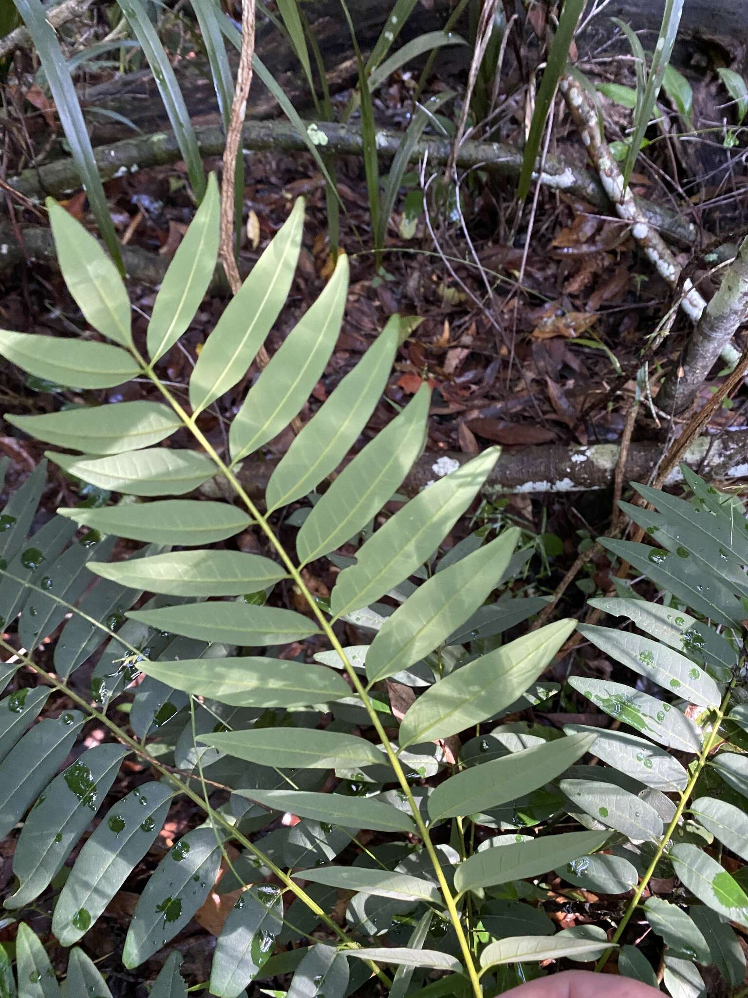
To fit around the bare stick at <628, 201>, the fingers should spread 18 mm.
The overall length of the green leaflet at <247, 316> works out to 92 mm.
The camera is separated from the bare stick at <628, 201> by 679 mm.
Weighing the fallen branch at <339, 146> against the green leaflet at <247, 316> for camera distance, the nearer is the green leaflet.
